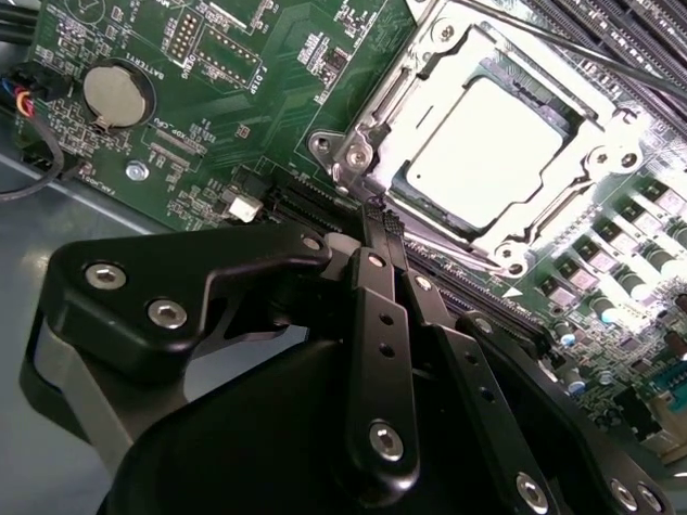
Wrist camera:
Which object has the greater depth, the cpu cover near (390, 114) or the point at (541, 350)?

Farther: the point at (541, 350)

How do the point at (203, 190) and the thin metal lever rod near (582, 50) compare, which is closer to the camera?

The thin metal lever rod near (582, 50), I think.

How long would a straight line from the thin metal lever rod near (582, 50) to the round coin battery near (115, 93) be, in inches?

That's roughly 5.9 inches.

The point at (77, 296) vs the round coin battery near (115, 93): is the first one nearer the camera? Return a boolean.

true

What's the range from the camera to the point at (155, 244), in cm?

The point at (155, 244) sits about 8.6 centimetres away.

